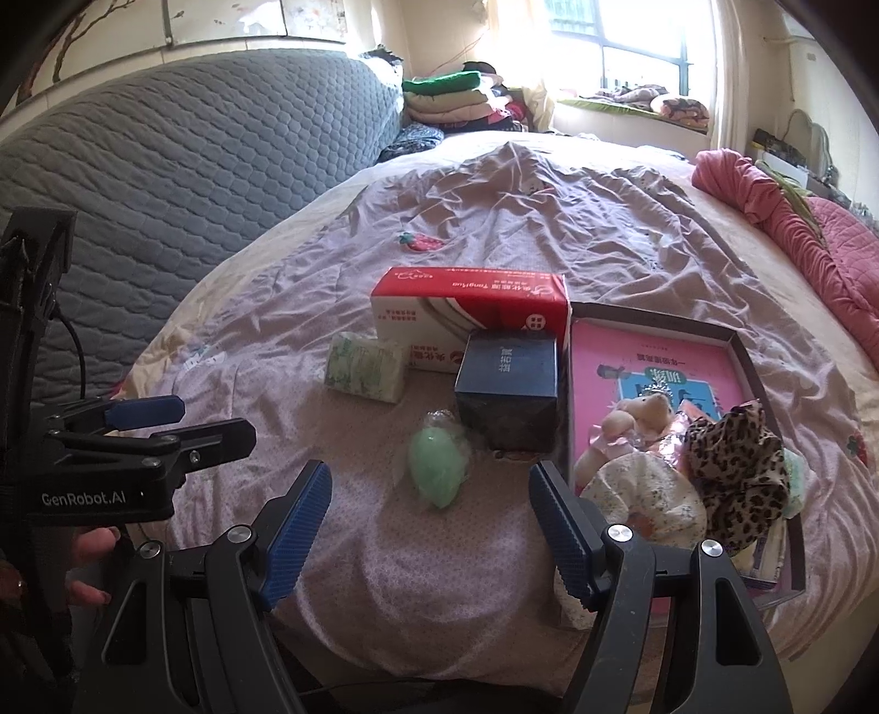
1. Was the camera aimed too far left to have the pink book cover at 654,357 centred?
yes
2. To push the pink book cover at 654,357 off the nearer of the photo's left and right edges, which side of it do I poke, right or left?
left
